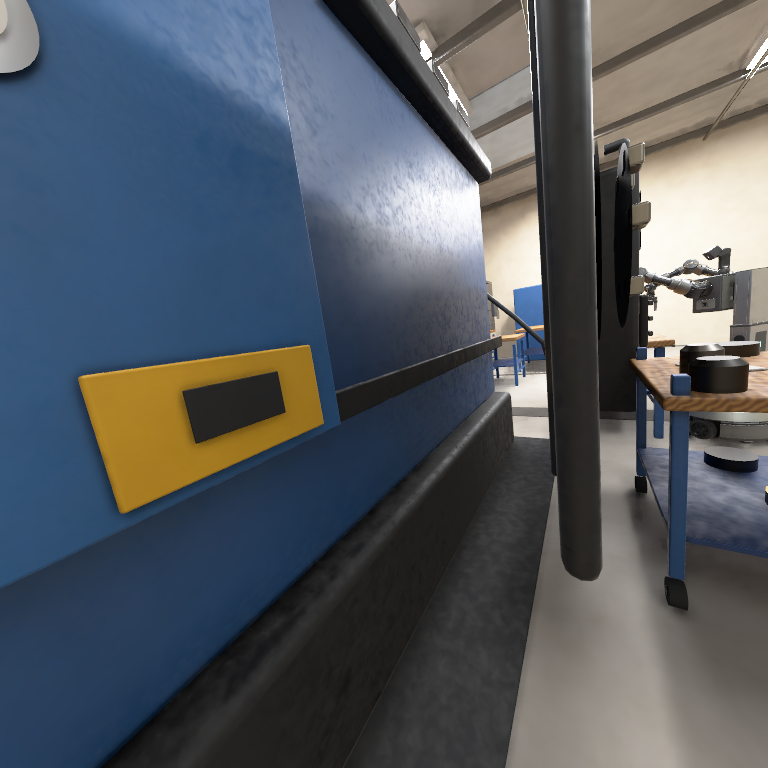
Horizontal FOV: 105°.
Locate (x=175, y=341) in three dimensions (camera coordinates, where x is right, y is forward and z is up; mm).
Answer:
(-377, 530, 77)

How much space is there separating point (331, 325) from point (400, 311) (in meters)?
0.478

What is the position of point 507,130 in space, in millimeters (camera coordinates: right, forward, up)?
(2181, 5177, 4477)

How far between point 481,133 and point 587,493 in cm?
628.2

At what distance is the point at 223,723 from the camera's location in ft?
1.866

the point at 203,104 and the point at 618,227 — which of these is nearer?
the point at 203,104

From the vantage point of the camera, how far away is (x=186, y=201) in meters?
0.550

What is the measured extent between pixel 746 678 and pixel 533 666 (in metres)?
0.618

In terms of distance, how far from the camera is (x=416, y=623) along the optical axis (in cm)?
117.0

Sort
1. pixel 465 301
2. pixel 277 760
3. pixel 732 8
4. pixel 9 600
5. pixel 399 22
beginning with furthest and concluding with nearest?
pixel 732 8 → pixel 465 301 → pixel 399 22 → pixel 277 760 → pixel 9 600

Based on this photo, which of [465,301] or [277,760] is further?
[465,301]

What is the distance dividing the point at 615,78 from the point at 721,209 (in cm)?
406.8

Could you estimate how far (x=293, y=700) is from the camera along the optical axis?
684 millimetres

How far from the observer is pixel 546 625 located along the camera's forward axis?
1146mm

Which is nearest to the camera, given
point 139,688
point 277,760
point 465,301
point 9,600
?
point 9,600

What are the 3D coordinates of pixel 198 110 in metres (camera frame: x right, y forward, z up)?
(-0.362, 0.572, 0.533)

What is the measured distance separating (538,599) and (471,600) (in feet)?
0.924

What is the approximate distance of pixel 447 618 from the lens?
1.213m

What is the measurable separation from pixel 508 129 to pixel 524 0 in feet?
8.554

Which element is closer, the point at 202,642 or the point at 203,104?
the point at 203,104

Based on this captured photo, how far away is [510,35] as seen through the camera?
3.463 meters

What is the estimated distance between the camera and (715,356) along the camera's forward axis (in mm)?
1037

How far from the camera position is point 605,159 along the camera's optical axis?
22.174ft
